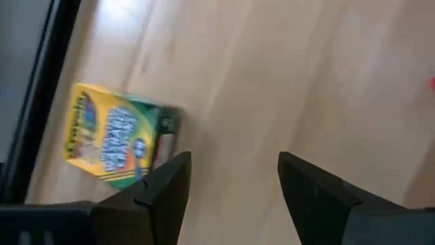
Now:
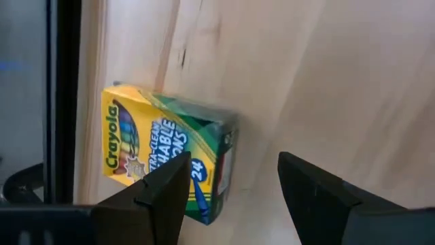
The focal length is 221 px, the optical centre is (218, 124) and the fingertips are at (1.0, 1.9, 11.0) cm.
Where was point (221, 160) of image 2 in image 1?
[160, 138]
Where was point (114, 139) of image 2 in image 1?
[76, 125]
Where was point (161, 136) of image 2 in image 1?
[114, 121]
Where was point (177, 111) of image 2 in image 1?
[130, 98]
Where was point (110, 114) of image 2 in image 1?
[77, 103]
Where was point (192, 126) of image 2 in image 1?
[139, 111]
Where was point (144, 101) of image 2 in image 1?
[107, 92]
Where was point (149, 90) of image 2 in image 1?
[115, 90]
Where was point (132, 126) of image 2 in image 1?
[94, 113]
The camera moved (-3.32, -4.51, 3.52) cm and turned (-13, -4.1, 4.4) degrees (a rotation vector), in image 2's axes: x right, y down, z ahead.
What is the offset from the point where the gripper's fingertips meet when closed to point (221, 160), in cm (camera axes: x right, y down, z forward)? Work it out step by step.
Match in image 1: (160, 138)
Lens distortion: small
Corrected for the turn = (160, 138) rotated by (13, 4.1, -4.4) degrees = (176, 92)
Parallax in y = 92 - 160 = -68 px
Pixels from centre = 92 - 124 = -32 px
Depth = (focal length * move down - pixels from centre * move ahead) / parallax = (221 * (-4.51) - (-32) * 3.52) / (-68) = (-996.71 - (-112.64)) / (-68) = -884.07 / (-68) = 13.0 cm
Right of the camera = (x - centre x) * depth / focal length = (221 - 218) * 13.0 / 221 = 0.2 cm
Down from the camera = (y - centre y) * depth / focal length = (160 - 124) * 13.0 / 221 = 2.1 cm
Offset = (right, down, depth) - fingertips = (0.2, 2.1, 13.0) - (1.0, 1.9, 11.0) = (-0.8, 0.2, 2.0) cm
Between the fingers? no
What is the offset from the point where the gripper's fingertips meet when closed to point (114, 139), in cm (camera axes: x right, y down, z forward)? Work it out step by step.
Match in image 1: (76, 125)
Lens distortion: small
Corrected for the turn = (76, 125) rotated by (13, 4.1, -4.4) degrees = (94, 85)
Parallax in y = 85 - 139 = -54 px
Pixels from centre = 85 - 124 = -39 px
Depth = (focal length * move down - pixels from centre * move ahead) / parallax = (221 * (-4.51) - (-39) * 3.52) / (-54) = (-996.71 - (-137.28)) / (-54) = -859.43 / (-54) = 15.9 cm
Right of the camera = (x - centre x) * depth / focal length = (114 - 218) * 15.9 / 221 = -7.5 cm
Down from the camera = (y - centre y) * depth / focal length = (139 - 124) * 15.9 / 221 = 1.1 cm
Offset = (right, down, depth) - fingertips = (-7.5, 1.1, 15.9) - (1.0, 1.9, 11.0) = (-8.5, -0.8, 4.9) cm
Between the fingers? no
